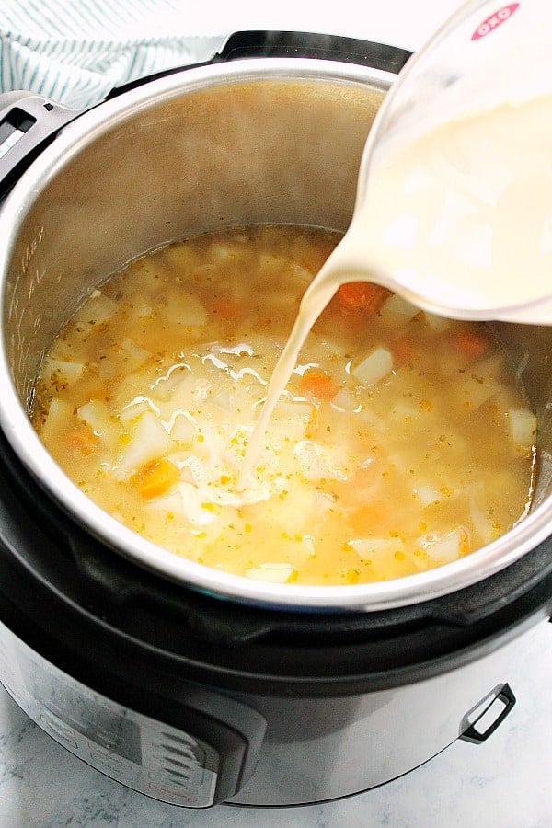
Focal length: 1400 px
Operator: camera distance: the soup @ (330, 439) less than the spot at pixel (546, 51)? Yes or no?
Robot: no
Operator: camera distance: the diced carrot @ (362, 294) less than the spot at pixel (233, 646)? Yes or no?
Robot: no
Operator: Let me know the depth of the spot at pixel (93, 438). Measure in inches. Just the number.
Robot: 22.7
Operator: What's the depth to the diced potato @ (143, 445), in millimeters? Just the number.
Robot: 574
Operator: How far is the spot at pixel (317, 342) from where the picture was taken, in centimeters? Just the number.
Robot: 62.5
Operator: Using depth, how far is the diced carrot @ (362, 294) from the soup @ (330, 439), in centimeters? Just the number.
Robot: 8.5
